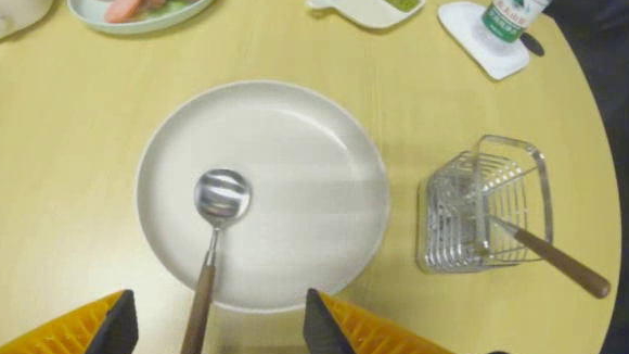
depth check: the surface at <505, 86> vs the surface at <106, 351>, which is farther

the surface at <505, 86>

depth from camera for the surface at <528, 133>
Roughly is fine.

0.41 metres

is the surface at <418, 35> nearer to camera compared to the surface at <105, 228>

no

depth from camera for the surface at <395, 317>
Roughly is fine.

0.28 metres

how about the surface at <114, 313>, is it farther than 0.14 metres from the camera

no

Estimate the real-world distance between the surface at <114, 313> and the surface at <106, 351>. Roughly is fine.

0.02 metres

